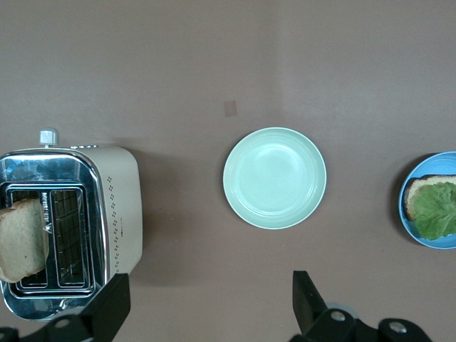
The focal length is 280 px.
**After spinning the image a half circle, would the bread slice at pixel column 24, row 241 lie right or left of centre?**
right

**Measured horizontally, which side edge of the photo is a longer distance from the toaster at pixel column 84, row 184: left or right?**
right

